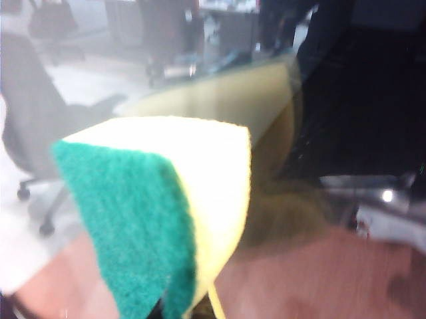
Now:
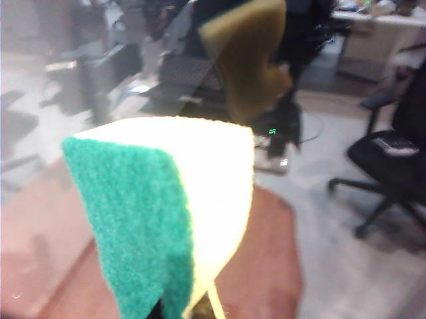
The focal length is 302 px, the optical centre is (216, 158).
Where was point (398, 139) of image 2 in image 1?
out of view
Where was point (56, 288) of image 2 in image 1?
out of view
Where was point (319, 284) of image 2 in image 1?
out of view
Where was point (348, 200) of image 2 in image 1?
out of view
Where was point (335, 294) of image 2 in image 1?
out of view
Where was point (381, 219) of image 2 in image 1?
out of view
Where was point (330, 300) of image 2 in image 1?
out of view
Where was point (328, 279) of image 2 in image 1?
out of view
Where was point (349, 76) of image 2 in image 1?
out of view
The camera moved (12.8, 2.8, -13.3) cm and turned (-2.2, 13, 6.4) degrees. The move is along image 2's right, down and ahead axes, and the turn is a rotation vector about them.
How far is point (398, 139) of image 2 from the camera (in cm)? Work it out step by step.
In image 1: out of view, so can't triangulate
Depth ≈ 173.3 cm
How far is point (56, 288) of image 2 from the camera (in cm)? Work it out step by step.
In image 1: out of view, so can't triangulate
Depth ≈ 61.9 cm
